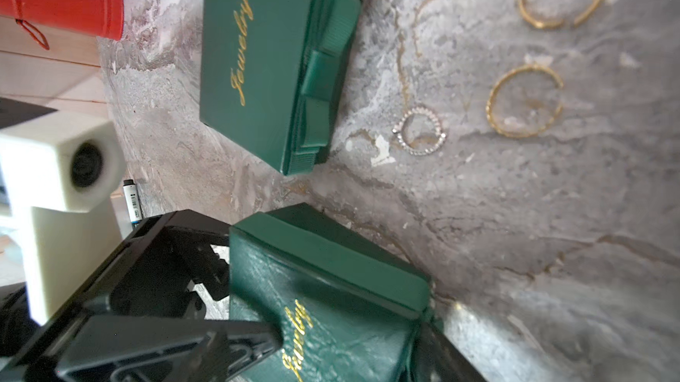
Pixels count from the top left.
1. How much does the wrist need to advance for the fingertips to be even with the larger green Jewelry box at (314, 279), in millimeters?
approx. 15mm
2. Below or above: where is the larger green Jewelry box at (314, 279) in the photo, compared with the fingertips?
above
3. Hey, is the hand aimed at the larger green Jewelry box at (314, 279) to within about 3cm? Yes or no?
yes
